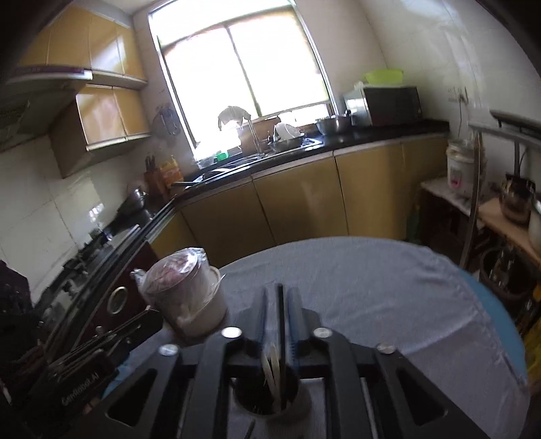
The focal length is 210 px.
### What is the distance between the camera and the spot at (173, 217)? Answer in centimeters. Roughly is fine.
Approximately 95 centimeters.

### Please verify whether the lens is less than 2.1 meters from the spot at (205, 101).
yes

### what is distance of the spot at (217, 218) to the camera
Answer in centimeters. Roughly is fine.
Around 108 centimeters.

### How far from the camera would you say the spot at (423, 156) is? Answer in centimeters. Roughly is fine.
Maybe 91 centimeters.

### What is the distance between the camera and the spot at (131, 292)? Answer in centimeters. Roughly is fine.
Approximately 55 centimeters.

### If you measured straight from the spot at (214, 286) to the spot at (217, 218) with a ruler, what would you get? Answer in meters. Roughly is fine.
They're about 0.73 meters apart.

